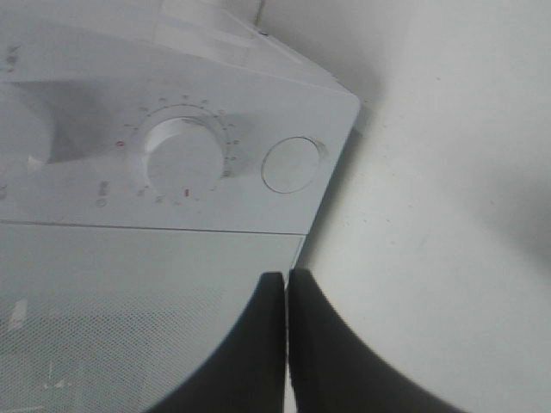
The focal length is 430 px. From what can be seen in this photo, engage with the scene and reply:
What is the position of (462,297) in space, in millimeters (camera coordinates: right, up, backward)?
(79, -46, -184)

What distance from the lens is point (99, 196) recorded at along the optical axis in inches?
8.35

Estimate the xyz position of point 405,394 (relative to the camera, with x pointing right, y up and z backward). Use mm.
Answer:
(19, -30, -63)

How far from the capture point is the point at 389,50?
0.836ft

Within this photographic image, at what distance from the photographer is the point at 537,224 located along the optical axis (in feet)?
0.522

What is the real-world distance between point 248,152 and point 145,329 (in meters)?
0.127

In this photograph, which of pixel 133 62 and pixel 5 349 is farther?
pixel 5 349

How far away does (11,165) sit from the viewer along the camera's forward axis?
17.6 cm

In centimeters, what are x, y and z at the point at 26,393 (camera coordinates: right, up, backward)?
(-14.4, -11.8, -25.0)

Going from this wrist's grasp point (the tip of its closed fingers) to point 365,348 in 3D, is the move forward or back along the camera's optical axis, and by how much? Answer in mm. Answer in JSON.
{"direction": "back", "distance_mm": 37}

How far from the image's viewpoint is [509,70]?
0.181 m

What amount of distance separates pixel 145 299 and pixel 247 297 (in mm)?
64

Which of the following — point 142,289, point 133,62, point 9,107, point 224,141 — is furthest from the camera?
point 142,289

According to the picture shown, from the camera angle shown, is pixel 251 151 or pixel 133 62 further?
pixel 251 151

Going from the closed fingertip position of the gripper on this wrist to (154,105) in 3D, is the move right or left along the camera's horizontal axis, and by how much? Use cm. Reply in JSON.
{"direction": "left", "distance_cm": 6.1}

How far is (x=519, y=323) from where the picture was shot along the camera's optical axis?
6.31 inches

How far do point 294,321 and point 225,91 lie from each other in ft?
0.464

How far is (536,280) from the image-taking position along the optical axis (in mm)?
157

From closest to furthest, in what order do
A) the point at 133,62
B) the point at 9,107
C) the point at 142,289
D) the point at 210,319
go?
the point at 9,107 → the point at 133,62 → the point at 142,289 → the point at 210,319

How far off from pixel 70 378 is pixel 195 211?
127 mm

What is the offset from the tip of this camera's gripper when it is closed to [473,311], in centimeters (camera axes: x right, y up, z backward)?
(7.6, -1.1, -6.2)

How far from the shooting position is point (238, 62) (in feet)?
0.715

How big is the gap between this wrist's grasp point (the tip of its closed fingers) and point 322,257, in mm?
171

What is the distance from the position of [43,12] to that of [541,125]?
0.653 feet

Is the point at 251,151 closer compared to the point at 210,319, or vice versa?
the point at 251,151

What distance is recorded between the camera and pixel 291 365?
10.2cm

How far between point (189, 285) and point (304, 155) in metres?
0.104
